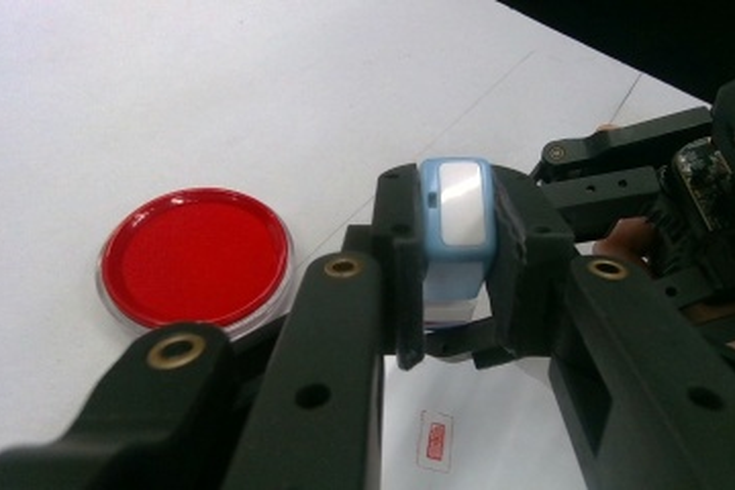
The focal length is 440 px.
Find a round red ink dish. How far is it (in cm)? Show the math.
Location: (197, 252)
Endpoints: (103, 249), (291, 270)
Apparent span = sqrt((291 - 103)**2 + (270 - 249)**2) = 189 px
True span ~ 7.7 cm
Distance from the camera = focal length * true span / apparent span = 440 * 7.7 / 189 = 17.9 cm
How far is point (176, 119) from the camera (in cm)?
25.7
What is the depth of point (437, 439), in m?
0.18
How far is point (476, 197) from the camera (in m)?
0.10
